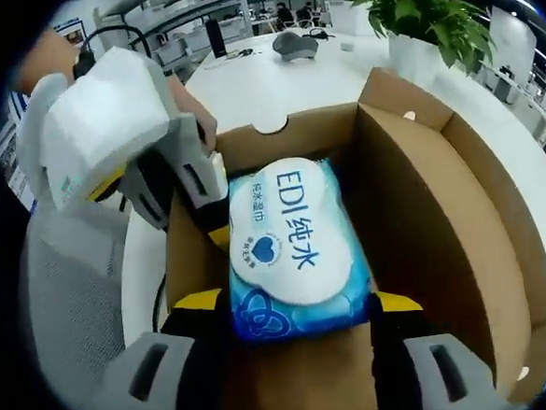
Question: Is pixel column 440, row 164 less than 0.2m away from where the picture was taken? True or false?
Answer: True

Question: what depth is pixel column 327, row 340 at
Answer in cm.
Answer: 12.4cm

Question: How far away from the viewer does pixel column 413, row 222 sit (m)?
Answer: 0.101m

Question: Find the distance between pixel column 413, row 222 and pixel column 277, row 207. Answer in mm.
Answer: 91mm

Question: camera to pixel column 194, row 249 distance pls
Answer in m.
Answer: 0.127m

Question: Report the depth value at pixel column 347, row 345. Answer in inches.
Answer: 4.6in

